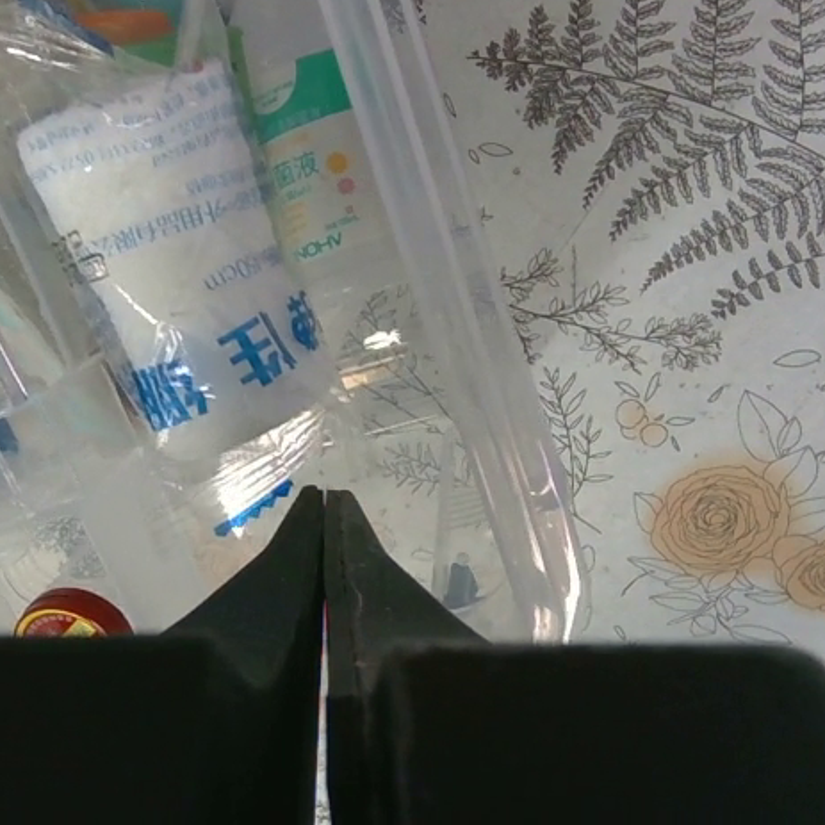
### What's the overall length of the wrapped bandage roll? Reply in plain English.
It measures roughly 5.0 cm.

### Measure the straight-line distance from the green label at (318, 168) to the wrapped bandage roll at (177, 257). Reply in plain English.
Estimated: 8.7 cm.

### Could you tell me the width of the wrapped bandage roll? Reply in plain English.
Around 2.6 cm, I'd say.

